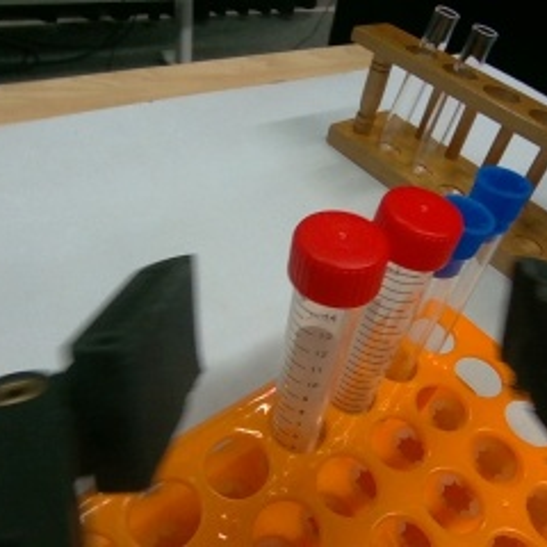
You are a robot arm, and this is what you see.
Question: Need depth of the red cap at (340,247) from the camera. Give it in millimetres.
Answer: about 100 millimetres

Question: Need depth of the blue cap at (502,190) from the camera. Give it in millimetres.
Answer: about 143 millimetres

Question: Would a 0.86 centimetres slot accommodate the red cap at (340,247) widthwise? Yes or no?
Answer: no

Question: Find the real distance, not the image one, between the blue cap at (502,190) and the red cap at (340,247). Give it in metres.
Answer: about 0.069 metres

